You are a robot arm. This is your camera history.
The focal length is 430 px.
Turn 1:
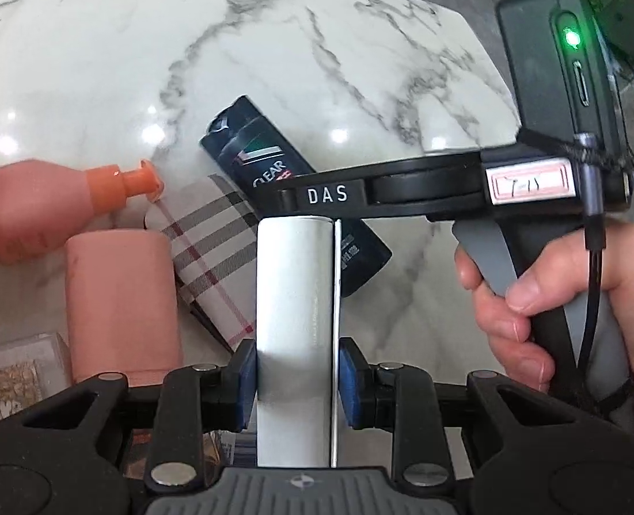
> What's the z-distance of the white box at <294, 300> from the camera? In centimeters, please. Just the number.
12.8
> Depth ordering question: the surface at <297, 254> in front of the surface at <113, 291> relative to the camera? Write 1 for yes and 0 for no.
1
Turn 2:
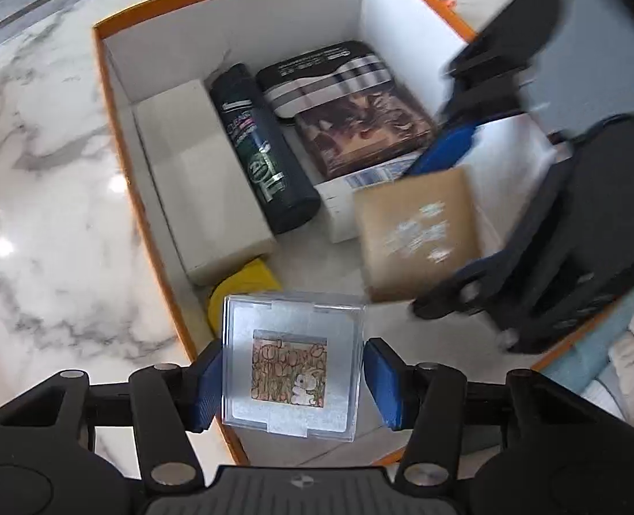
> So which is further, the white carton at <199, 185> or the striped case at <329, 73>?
striped case
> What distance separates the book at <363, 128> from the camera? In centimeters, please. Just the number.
29.7
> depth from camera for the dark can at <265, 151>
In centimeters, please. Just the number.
27.8
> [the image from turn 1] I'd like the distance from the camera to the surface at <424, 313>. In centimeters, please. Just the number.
28.2
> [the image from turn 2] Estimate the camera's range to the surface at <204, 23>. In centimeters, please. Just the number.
26.1
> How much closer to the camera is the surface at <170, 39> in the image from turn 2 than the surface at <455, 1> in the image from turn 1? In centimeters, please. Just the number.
134.4
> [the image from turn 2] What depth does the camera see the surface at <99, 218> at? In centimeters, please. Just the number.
29.5
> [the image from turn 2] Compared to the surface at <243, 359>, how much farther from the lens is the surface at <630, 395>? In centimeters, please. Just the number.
12.1
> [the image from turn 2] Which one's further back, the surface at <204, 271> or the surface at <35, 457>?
surface at <204, 271>
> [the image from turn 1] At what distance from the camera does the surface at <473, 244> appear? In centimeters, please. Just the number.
18.6
